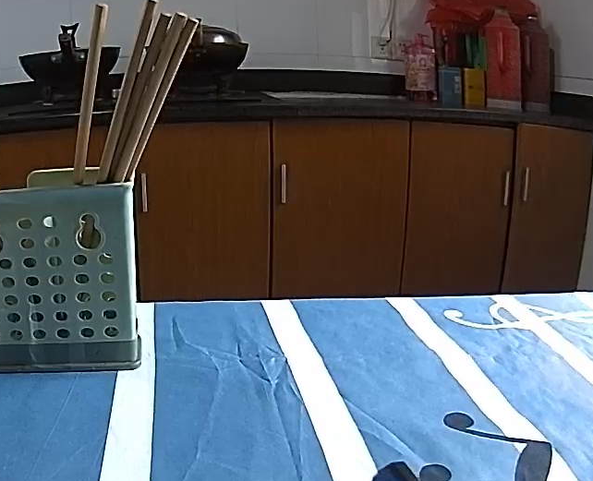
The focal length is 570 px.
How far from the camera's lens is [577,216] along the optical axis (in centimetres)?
185.1

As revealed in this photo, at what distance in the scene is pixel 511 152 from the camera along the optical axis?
5.645 ft

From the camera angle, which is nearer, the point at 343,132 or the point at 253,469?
the point at 253,469

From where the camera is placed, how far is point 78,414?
34.1 cm

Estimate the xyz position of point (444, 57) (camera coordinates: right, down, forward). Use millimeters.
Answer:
(595, -691, 2063)

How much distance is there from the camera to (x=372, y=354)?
46.5 centimetres

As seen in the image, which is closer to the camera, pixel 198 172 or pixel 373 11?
pixel 198 172

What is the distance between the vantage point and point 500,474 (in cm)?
31.6

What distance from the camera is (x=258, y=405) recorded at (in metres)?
0.375

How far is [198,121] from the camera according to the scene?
1.484 metres

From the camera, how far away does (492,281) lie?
1832mm

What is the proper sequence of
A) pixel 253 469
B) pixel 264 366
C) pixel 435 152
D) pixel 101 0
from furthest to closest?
pixel 101 0, pixel 435 152, pixel 264 366, pixel 253 469

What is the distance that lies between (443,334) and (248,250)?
113.8 cm

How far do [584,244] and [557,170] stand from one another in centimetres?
30.5

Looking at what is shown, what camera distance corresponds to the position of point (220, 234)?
158.4 centimetres

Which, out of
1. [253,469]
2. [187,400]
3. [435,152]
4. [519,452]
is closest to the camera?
[253,469]

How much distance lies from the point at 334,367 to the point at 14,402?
0.240 meters

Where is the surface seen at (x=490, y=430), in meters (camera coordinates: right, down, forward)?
(0.140, 0.122, 0.362)

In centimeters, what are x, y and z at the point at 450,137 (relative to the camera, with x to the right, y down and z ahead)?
(47.3, -31.1, 166.4)

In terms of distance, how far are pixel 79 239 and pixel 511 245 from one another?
1679 millimetres

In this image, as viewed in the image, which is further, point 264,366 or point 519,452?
point 264,366

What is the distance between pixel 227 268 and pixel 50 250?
1.250 m

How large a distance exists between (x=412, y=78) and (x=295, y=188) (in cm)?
82.4
